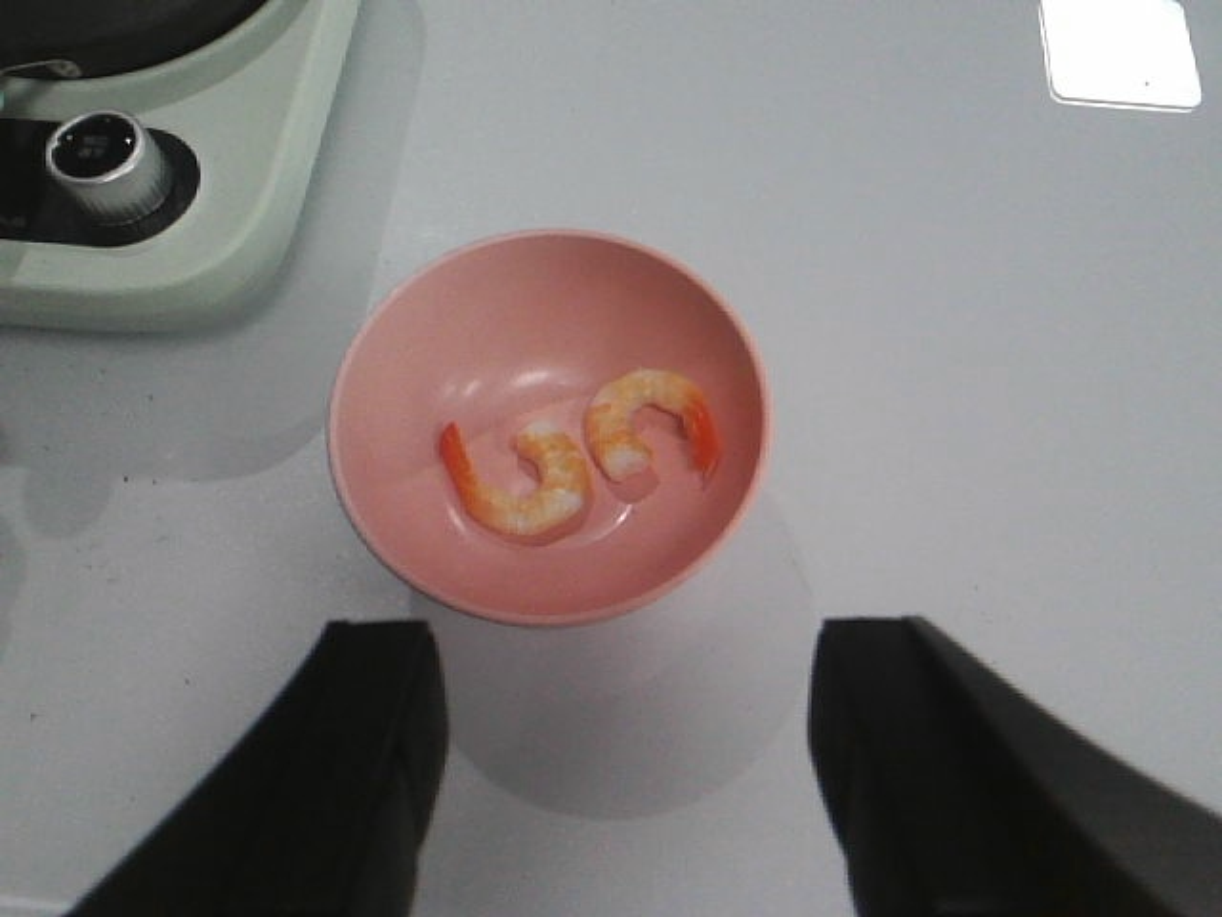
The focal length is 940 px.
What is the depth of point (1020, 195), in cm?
39.2
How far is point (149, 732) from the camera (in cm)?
30.2
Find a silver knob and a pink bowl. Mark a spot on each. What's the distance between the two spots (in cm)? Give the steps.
Silver knob: at (104, 157), depth ~ 30.1 cm
Pink bowl: at (516, 325), depth ~ 33.1 cm
Offset in the image plane ~ 13.7 cm
Depth offset = 33.1 - 30.1 = 3.0 cm
Distance = sqrt(offset in the image plane**2 + depth offset**2) = sqrt(13.7**2 + 3.0**2) = 14.0 cm
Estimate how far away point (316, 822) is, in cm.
7.8
